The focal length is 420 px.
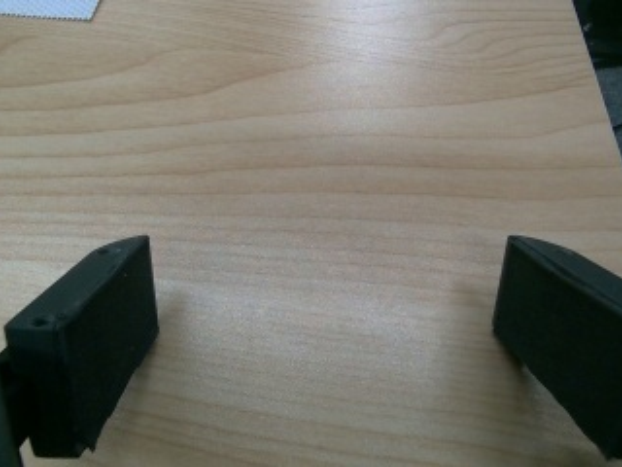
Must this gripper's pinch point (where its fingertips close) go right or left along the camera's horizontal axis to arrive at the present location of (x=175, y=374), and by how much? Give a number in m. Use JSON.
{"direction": "left", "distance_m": 0.034}

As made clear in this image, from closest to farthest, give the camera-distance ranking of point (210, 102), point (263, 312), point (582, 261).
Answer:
point (582, 261) → point (263, 312) → point (210, 102)

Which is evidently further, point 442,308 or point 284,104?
point 284,104

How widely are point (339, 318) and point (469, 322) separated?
31 millimetres

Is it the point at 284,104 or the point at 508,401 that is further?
the point at 284,104

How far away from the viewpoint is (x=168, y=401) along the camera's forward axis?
3.63 inches

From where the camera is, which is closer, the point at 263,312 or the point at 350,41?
the point at 263,312

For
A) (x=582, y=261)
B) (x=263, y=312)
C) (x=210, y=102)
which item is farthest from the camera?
(x=210, y=102)

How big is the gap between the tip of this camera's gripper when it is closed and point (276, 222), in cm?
1.6

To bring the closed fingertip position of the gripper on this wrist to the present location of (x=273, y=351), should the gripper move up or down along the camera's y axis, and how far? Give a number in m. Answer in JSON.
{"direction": "down", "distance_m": 0.021}

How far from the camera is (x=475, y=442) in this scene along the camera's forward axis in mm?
91

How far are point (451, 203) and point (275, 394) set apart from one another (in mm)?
70

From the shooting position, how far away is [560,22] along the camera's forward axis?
0.16m

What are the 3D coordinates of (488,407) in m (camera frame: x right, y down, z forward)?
(0.039, 0.038, 0.095)

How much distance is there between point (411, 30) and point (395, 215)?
79 millimetres

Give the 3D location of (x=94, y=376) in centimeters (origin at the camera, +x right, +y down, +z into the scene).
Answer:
(-3.4, 2.2, 6.4)

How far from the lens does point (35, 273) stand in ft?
0.34

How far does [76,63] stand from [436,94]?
0.12m

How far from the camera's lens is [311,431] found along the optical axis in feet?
0.30

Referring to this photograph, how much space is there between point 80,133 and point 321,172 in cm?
7.5

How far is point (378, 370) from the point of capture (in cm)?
9.7

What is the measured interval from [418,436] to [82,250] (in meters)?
0.09

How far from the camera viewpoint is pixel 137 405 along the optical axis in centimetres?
9.1

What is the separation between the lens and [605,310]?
0.212 ft

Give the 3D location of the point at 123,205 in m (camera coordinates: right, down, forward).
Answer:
(-0.052, -0.008, 0.115)

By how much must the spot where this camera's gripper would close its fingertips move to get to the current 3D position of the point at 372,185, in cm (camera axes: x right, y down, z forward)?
(1.4, -2.0, 0.9)

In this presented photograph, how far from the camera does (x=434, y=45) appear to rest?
0.495 ft
